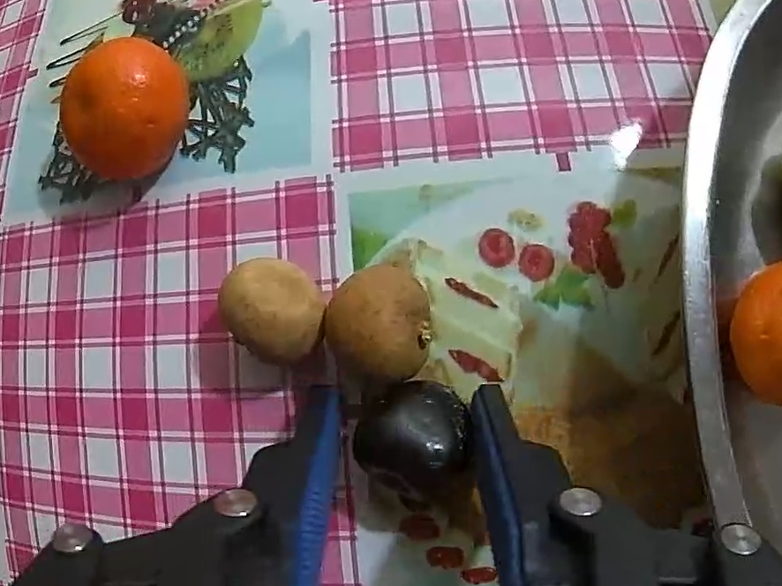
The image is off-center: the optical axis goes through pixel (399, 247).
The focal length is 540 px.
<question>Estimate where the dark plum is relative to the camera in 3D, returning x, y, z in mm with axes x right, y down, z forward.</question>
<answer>(3, 36, 108)</answer>
